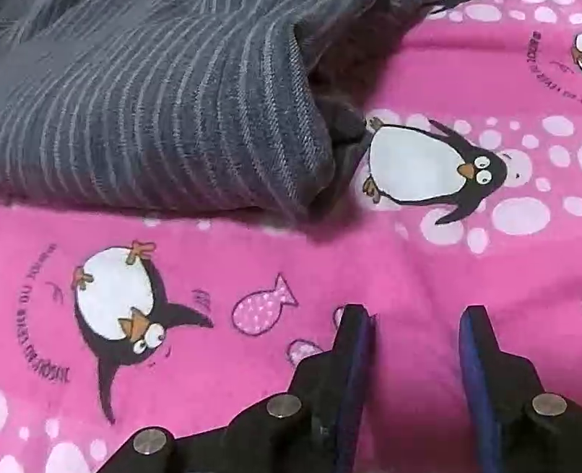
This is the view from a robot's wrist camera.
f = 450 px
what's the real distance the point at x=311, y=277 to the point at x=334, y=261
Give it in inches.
Somewhere around 0.3 inches.
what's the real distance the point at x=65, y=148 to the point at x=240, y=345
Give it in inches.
Somewhere around 3.9 inches.
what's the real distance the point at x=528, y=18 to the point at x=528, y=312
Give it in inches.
Somewhere around 6.7 inches.
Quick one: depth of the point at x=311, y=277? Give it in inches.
Maybe 5.2 inches.
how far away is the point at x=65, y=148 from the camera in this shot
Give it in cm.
Depth: 15.1 centimeters.
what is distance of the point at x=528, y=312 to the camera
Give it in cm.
I'd say 10.6 centimeters.
